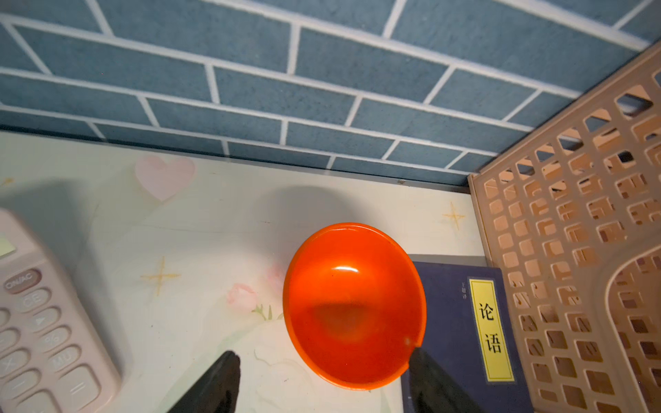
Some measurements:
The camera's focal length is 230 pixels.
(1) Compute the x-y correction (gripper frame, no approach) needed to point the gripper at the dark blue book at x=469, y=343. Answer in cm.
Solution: 14.4 to the right; 11.6 down
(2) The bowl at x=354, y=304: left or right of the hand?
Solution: right
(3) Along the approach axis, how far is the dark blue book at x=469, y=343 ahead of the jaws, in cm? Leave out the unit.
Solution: 9.0
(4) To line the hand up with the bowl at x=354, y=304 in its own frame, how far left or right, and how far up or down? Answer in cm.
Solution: 2.9 to the right; 7.4 down
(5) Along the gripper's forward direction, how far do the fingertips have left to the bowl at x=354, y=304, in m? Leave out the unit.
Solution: 0.097
